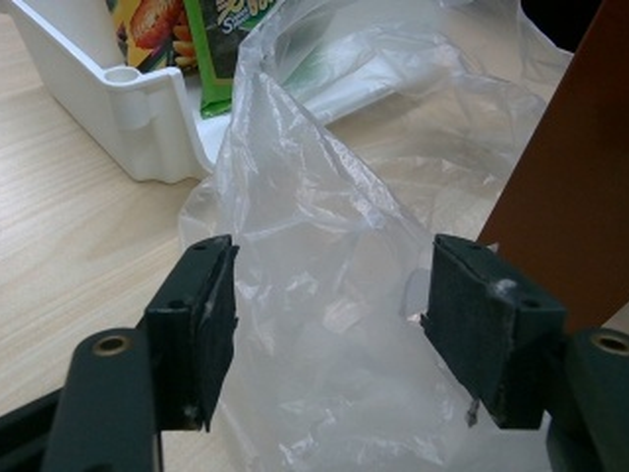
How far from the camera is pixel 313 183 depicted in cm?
13.5

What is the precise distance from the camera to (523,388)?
0.243ft

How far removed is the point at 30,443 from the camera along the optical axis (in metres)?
0.060

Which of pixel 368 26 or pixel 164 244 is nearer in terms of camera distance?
pixel 164 244

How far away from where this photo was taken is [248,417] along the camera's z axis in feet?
0.563

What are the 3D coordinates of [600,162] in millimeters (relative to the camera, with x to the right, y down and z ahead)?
(81, -21, 123)

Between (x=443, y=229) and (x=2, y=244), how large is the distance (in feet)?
0.823

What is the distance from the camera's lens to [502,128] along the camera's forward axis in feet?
0.941

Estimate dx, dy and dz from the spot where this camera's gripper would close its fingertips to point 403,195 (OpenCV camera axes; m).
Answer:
(0.053, -0.034, 0.168)

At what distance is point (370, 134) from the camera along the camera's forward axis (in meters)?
0.322

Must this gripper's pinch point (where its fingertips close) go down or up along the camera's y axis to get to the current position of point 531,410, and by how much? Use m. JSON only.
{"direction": "down", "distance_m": 0.023}

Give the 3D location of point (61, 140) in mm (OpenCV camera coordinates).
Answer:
(-174, -66, 286)

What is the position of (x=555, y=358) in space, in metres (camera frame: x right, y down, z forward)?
(0.039, 0.020, 0.070)

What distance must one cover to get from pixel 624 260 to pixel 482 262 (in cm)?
7.8

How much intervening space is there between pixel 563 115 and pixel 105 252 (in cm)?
21.5

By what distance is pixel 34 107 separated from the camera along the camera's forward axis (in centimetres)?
30.9

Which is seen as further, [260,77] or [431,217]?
[431,217]

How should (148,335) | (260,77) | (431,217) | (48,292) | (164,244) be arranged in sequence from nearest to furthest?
(148,335)
(260,77)
(48,292)
(164,244)
(431,217)

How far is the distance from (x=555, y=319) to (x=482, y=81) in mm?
246

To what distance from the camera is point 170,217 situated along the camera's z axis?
0.248m

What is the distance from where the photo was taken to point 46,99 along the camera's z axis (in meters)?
0.317

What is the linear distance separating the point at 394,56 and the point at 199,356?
282 mm

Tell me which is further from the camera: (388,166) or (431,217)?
(388,166)

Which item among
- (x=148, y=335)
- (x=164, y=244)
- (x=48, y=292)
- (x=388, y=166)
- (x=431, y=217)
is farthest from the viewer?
(x=388, y=166)

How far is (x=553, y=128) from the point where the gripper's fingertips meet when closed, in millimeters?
77

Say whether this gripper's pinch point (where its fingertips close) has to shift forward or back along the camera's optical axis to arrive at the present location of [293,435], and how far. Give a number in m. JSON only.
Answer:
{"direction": "forward", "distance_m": 0.048}

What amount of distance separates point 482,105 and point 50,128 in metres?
0.299
